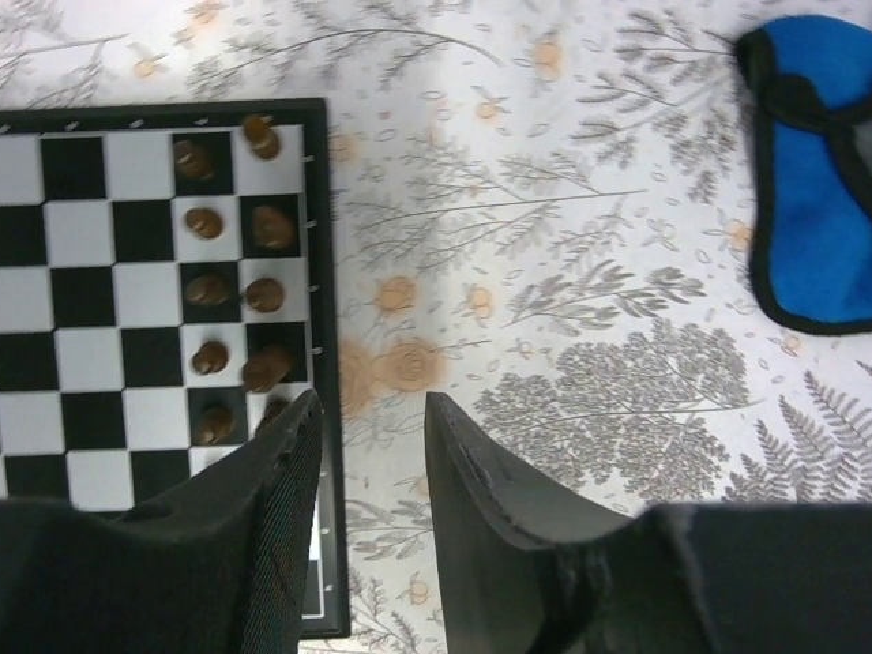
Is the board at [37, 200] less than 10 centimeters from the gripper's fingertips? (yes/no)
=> No
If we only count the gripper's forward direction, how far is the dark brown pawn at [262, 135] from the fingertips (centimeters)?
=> Approximately 15.1 centimeters
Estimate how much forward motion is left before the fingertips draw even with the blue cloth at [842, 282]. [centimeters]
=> Approximately 13.2 centimeters
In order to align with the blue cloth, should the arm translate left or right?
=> Right
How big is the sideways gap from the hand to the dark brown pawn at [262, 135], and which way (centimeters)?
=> Left: 5.0 centimeters
